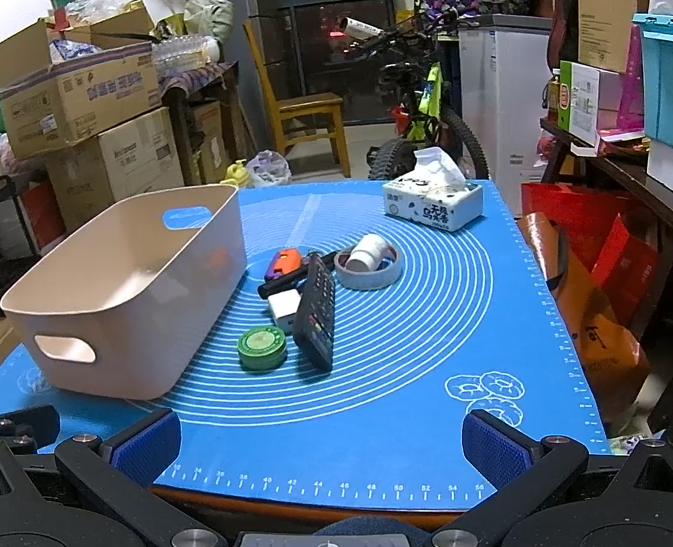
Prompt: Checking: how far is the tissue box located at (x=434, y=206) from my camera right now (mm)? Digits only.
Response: 627

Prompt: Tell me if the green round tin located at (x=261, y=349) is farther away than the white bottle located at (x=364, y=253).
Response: no

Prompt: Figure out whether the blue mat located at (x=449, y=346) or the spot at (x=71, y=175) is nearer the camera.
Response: blue mat located at (x=449, y=346)

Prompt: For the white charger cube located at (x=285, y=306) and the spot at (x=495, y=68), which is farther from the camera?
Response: spot at (x=495, y=68)

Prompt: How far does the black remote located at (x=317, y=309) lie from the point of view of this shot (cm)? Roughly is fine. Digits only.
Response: 44

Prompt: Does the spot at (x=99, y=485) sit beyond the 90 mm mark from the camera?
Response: no

